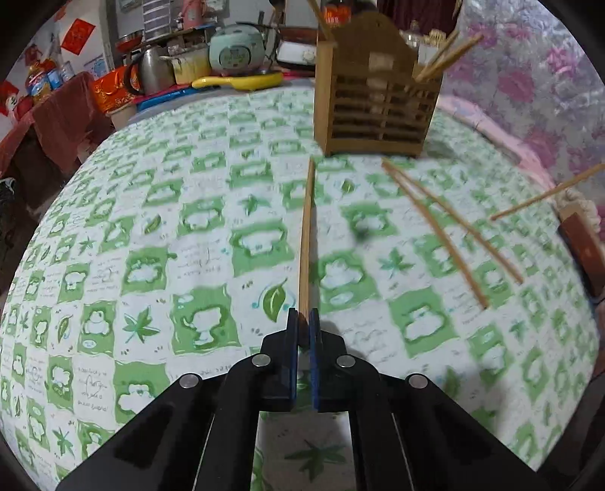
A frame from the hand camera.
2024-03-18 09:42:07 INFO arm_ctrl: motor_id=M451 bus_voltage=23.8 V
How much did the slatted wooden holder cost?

Can't tell from a photo.

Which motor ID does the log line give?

M451

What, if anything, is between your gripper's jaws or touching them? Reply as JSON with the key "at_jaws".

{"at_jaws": "a thin wooden stick"}

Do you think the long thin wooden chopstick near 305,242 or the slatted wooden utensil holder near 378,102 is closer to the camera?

long thin wooden chopstick

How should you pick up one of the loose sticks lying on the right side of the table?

Pinch it gently near its middle.

